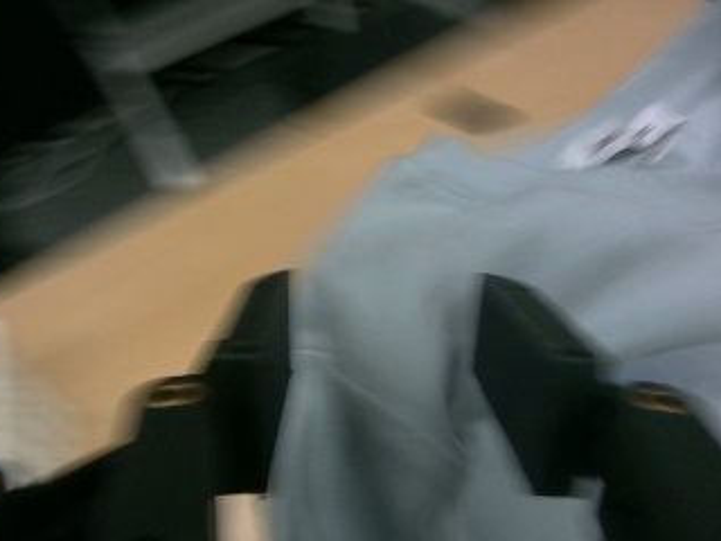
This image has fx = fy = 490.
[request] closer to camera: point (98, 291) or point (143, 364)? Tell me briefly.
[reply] Between point (98, 291) and point (143, 364), the one more in the foreground is point (143, 364).
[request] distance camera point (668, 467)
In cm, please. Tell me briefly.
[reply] The range from the camera to point (668, 467) is 5.7 cm.
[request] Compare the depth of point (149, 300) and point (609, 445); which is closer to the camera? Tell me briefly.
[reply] For point (149, 300) versus point (609, 445), closer to the camera is point (609, 445).
